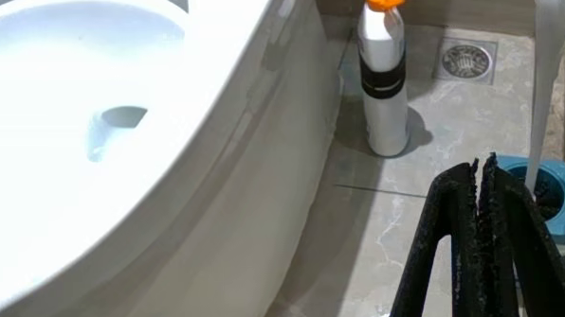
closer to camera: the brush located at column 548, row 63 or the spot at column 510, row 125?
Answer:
Going with the brush located at column 548, row 63.
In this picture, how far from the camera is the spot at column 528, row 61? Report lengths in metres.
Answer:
It's 0.967 m away.
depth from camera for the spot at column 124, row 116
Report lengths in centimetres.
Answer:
Roughly 73.0 cm.
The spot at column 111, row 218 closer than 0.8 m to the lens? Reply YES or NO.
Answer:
YES.
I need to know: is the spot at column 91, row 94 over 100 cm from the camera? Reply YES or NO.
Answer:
NO.
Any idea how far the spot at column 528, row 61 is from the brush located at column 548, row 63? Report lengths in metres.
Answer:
The distance is about 0.527 m.
